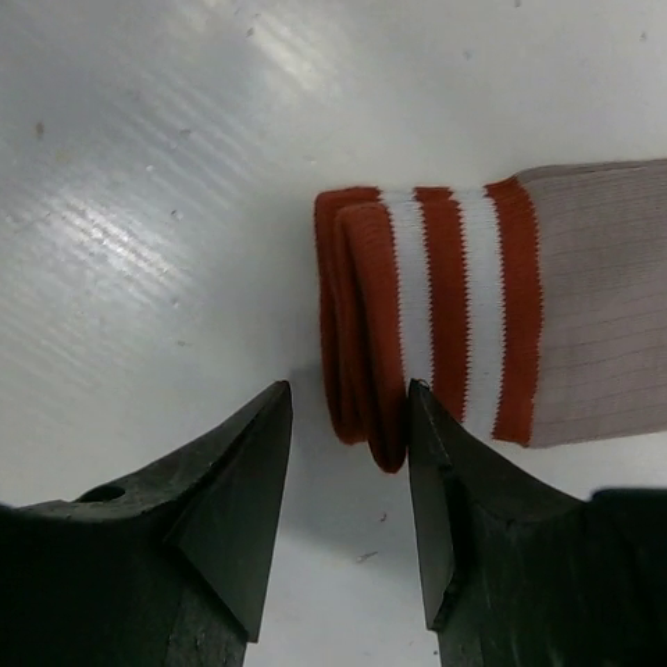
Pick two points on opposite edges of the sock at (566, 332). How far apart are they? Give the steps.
Actual size ≈ 8.3 cm
Edge pixels: (554, 166), (575, 441)
Apparent size = √((575 - 554)² + (441 - 166)²) = 276 px
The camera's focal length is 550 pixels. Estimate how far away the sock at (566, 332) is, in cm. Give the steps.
Distance from the camera = focal length · actual size / apparent size = 550 · 8.3 / 276 = 16.5 cm
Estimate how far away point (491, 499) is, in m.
0.074
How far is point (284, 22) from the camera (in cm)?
13.0
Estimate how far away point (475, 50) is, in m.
0.137
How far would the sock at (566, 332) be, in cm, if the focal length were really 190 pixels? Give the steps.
Distance from the camera = focal length · actual size / apparent size = 190 · 8.3 / 276 = 5.7 cm
